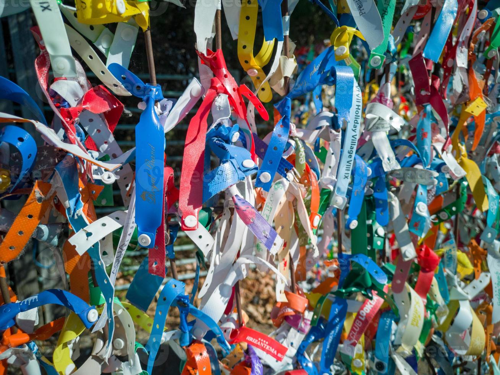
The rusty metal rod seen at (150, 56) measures 0.6 cm across.
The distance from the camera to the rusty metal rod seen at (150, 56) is 57.5 cm.
